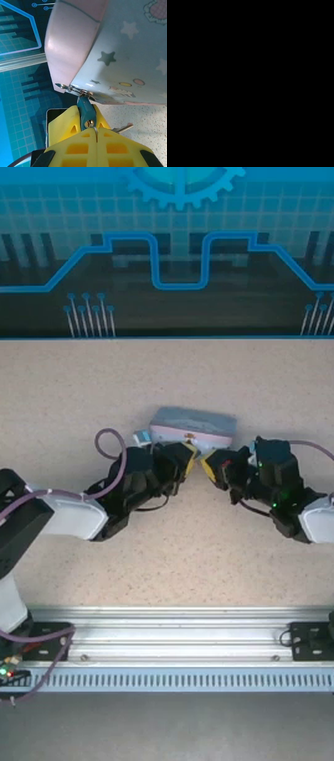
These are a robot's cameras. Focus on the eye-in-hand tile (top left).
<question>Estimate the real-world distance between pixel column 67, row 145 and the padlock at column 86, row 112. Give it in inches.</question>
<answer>It comes to 1.4 in.</answer>
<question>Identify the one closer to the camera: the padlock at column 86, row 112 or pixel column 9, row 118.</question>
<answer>The padlock at column 86, row 112.</answer>
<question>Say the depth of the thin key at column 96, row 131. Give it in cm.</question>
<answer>About 8.3 cm.</answer>
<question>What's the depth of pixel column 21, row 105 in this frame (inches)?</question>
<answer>29.1 in or so.</answer>
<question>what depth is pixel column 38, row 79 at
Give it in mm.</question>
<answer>Depth: 790 mm.</answer>
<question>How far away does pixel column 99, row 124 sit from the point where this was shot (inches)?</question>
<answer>It's 4.3 in away.</answer>
